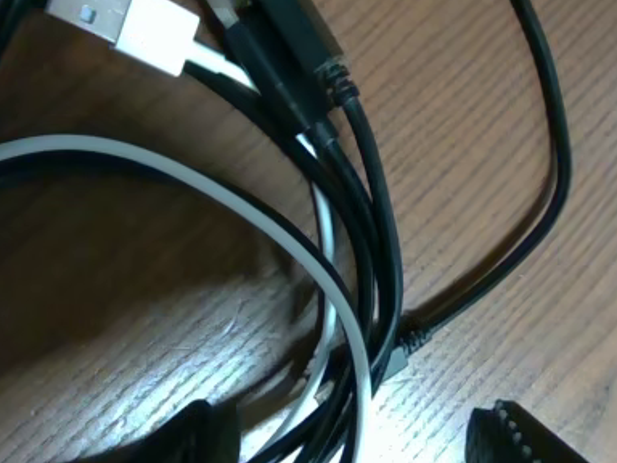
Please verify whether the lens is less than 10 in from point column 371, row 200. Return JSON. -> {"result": true}
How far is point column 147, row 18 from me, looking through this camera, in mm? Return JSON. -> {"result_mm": 106}
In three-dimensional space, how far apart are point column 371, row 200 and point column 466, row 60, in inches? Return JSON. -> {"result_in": 2.0}
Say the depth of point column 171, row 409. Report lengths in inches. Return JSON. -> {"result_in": 5.0}
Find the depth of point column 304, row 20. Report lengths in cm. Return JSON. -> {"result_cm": 11.7}
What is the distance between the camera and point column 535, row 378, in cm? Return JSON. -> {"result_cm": 16.7}
